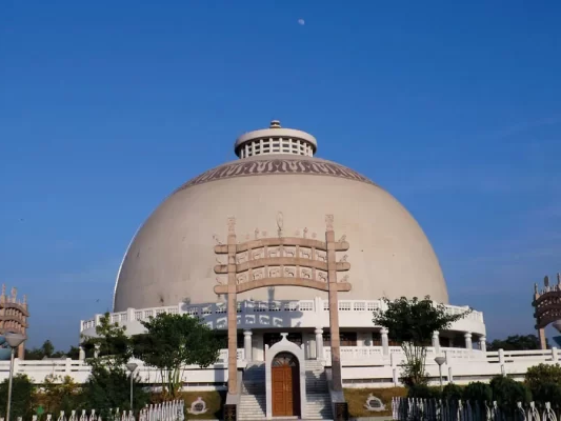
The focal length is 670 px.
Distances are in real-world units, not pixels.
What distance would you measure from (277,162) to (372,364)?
19373mm

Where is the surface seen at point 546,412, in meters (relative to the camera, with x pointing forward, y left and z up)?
(14.39, -5.78, -4.37)

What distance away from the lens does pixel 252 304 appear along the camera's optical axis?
115ft

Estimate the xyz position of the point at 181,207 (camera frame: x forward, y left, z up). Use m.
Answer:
(44.32, 6.57, 0.18)

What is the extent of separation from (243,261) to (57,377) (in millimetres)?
9694

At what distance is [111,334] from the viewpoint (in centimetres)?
2786

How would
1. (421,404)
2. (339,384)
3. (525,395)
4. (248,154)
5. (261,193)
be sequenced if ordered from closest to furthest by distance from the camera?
(525,395) < (421,404) < (339,384) < (261,193) < (248,154)

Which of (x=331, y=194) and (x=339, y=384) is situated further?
(x=331, y=194)

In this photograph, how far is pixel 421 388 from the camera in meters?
22.5

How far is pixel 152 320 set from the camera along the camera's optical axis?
29795 millimetres

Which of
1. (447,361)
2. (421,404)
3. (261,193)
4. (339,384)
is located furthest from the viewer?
(261,193)

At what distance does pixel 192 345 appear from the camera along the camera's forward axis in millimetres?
28196

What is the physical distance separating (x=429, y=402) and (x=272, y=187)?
23.5 metres

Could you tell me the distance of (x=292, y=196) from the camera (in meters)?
42.2

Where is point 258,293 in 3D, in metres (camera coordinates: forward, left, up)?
(37.83, 1.25, -4.69)

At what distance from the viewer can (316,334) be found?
3426cm

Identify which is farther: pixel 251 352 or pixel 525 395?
pixel 251 352

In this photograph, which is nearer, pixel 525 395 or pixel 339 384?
pixel 525 395

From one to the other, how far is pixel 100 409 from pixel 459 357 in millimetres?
18329

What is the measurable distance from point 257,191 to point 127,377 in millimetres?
19430

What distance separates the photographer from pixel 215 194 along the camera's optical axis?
43577 mm

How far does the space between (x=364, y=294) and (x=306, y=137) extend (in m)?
16.9

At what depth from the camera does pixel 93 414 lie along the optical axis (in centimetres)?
1942
